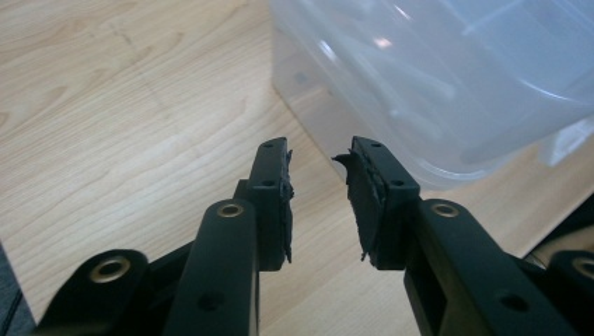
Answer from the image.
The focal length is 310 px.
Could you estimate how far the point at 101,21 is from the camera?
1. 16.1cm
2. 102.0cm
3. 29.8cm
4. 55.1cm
3
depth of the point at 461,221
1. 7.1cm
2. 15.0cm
1
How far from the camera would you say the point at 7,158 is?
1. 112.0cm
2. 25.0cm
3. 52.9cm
2
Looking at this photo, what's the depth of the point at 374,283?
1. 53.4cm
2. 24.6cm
2
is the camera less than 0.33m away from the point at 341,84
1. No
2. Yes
2
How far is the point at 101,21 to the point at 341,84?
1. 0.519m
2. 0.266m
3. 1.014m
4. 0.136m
2
